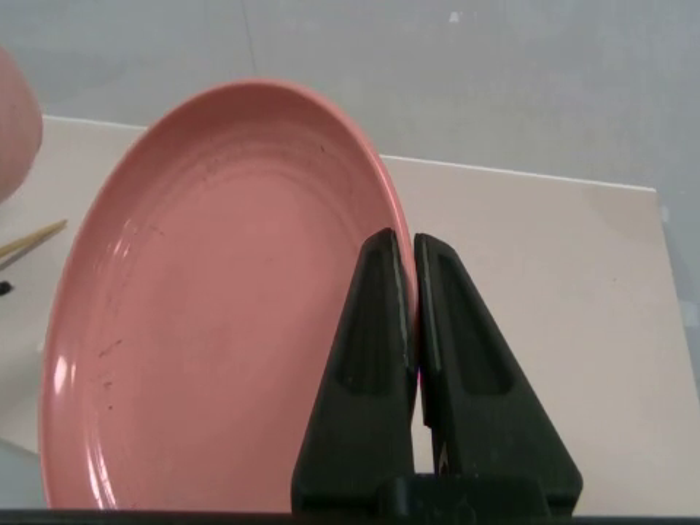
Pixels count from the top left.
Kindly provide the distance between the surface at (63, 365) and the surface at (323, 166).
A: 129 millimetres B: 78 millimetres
A: 129 millimetres
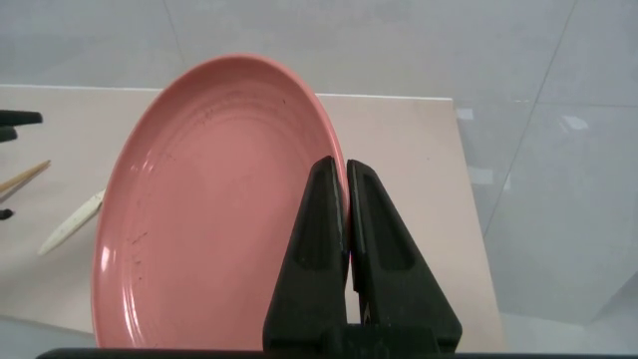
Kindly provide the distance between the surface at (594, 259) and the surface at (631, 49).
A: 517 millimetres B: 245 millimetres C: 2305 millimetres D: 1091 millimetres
A: 517 millimetres
